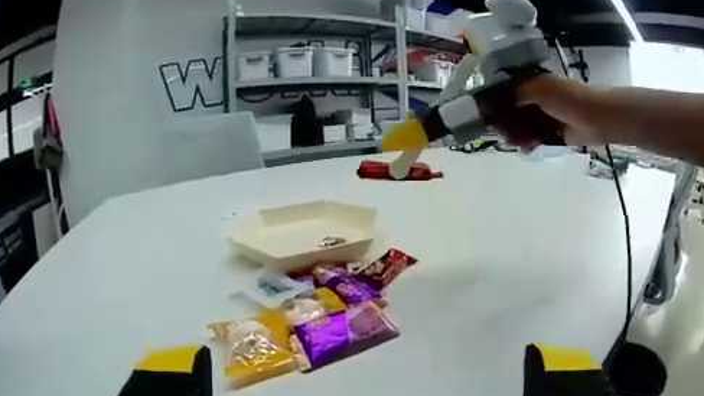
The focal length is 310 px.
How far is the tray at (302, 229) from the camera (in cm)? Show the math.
True size ≈ 20.1 cm
Edges: (232, 246), (374, 226)
Size in the image = √((374 − 232)² + (246 − 226)²) = 143 px
Distance from the camera = focal length × true size / size in the image = 310 × 20.1 / 143 = 43.6 cm
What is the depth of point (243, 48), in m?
2.283
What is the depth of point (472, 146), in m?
1.390
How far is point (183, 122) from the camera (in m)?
1.101
